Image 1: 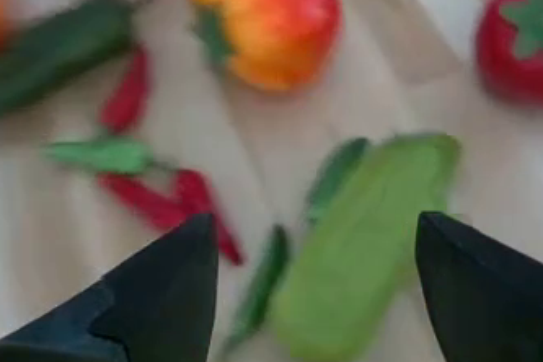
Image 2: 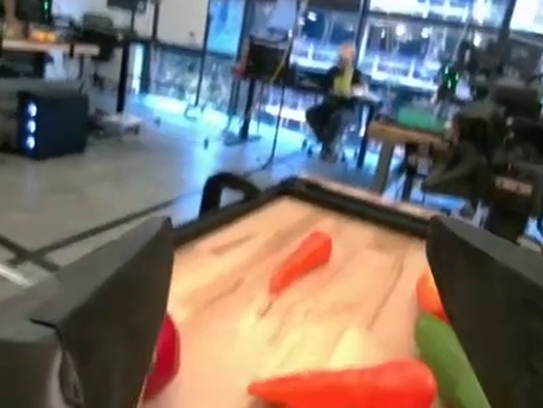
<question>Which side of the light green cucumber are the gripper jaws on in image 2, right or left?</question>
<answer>Left</answer>
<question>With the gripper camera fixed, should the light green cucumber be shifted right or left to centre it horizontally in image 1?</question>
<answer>Left</answer>
